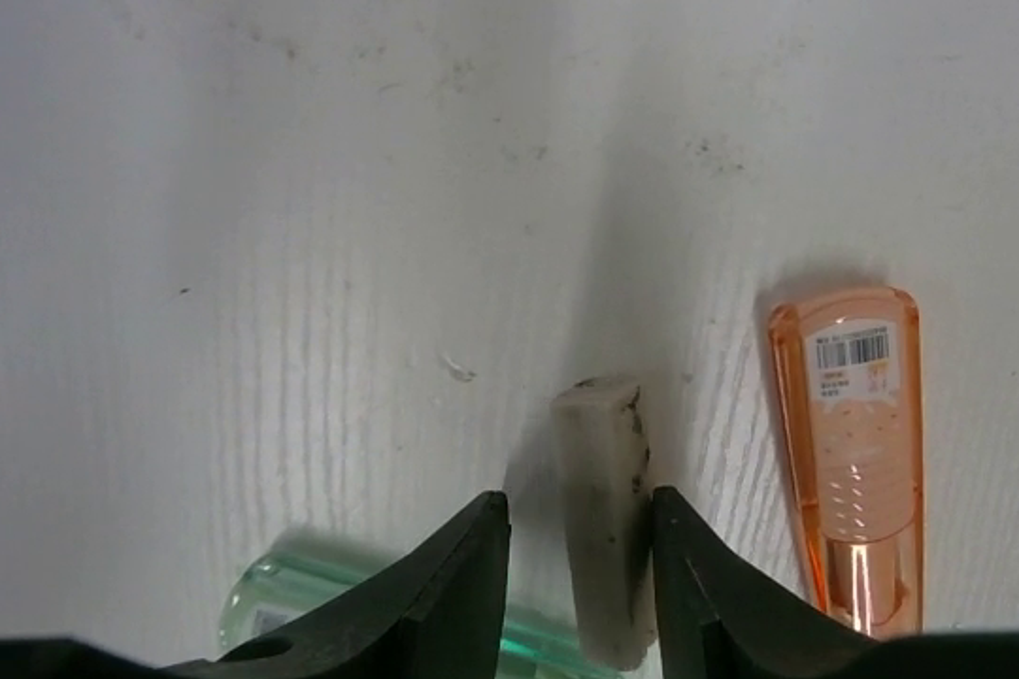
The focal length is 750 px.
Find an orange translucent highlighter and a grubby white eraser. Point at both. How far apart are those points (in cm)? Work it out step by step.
Orange translucent highlighter: pixel (851, 461), depth ~ 14.0 cm
Grubby white eraser: pixel (606, 517), depth ~ 13.5 cm
Difference across the image ~ 4.7 cm
Depth difference = 14.0 - 13.5 = 0.5 cm
Straight-line distance = sqrt(difference across the image**2 + depth difference**2) = sqrt(4.7**2 + 0.5**2) = 4.7 cm
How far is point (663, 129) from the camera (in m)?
0.136
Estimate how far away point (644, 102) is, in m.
0.135
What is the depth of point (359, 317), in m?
0.144
